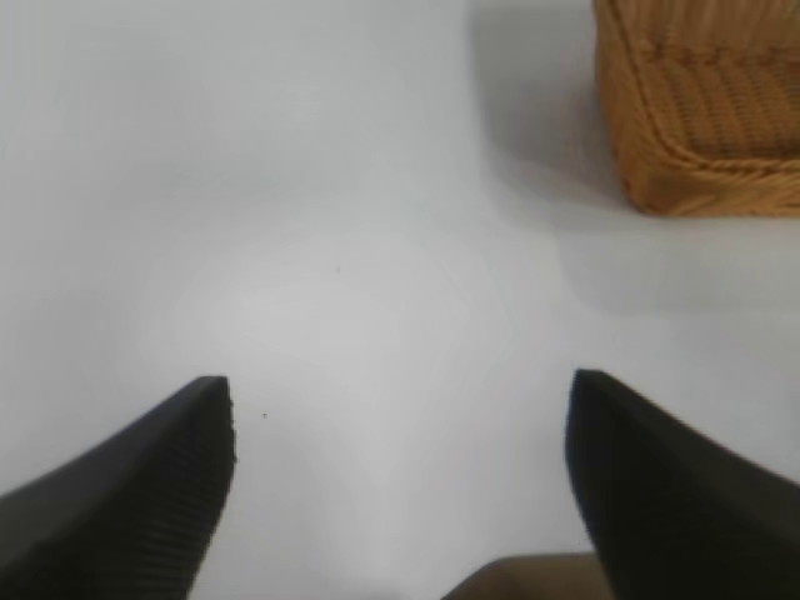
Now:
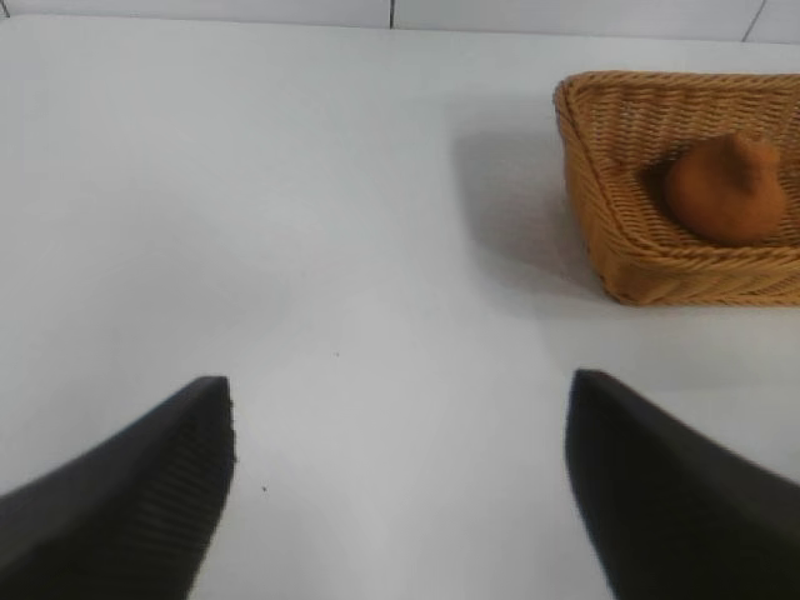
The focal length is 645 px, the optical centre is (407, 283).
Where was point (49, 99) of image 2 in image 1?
out of view
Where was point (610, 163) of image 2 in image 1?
[647, 46]
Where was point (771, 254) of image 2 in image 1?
out of view
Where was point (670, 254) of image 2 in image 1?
[710, 166]
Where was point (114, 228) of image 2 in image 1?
[91, 120]
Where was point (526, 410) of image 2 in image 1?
[538, 331]
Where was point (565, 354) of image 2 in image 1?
[583, 269]
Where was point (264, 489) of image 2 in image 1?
[264, 415]
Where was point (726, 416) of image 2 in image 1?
[750, 339]
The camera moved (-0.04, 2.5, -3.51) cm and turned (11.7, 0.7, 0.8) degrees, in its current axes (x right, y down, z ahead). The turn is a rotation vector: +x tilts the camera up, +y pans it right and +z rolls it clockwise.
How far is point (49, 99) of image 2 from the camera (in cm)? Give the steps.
In image 1: out of view, so can't triangulate
Depth ~ 56.8 cm
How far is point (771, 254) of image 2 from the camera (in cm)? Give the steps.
In image 1: out of view, so can't triangulate
Depth ~ 39.6 cm
